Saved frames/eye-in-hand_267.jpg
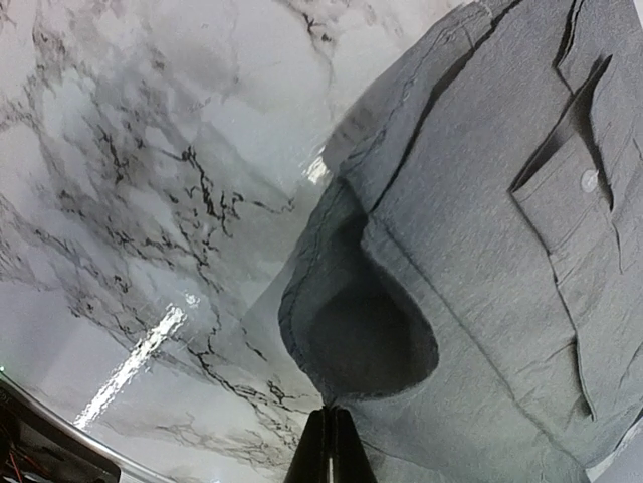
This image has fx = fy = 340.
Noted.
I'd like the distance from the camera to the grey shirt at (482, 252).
Roughly 15.6 cm
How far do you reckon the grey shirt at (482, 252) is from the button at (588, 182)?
Roughly 8.6 cm
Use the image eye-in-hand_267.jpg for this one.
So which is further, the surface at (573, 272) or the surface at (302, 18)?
The surface at (573, 272)
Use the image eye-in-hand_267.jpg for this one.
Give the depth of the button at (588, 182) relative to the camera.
Roughly 15.6 cm
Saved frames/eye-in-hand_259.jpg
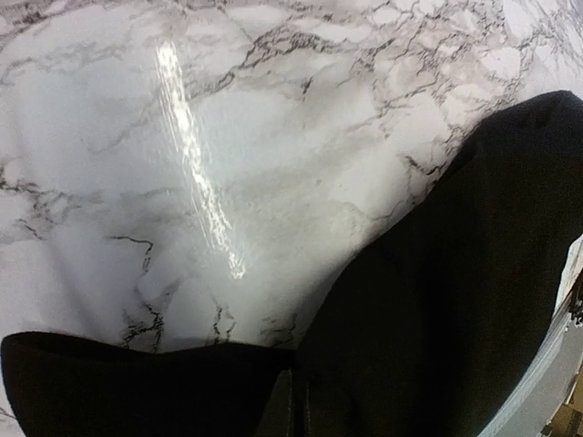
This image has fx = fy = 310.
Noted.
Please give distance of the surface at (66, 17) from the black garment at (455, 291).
Roughly 18.5 cm
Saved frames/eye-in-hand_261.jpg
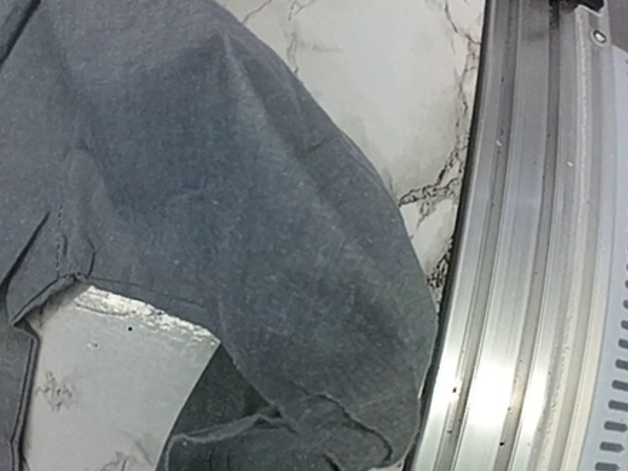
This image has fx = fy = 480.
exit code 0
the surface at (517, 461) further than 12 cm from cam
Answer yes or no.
Yes
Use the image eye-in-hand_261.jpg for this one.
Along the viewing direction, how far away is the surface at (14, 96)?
Roughly 19.2 cm
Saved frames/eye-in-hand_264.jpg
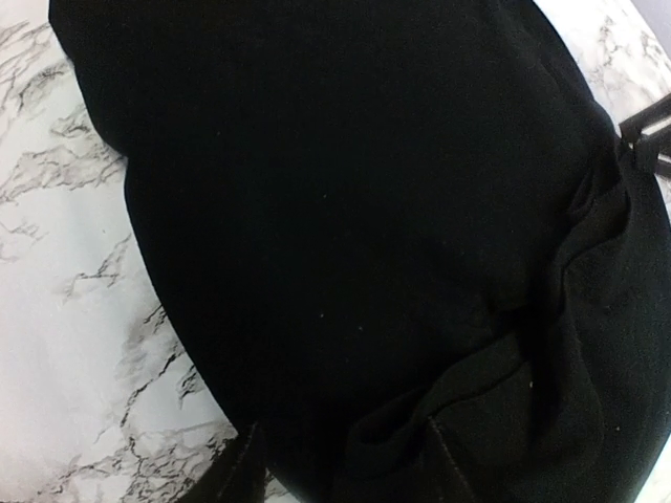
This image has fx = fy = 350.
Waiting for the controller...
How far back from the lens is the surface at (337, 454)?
Roughly 10.9 cm
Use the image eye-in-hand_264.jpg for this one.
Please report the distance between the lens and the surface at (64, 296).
Roughly 10.2 cm
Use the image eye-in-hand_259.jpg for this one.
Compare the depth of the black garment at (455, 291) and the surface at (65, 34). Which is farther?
The black garment at (455, 291)
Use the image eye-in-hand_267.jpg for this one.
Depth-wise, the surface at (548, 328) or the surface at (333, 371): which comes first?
The surface at (333, 371)
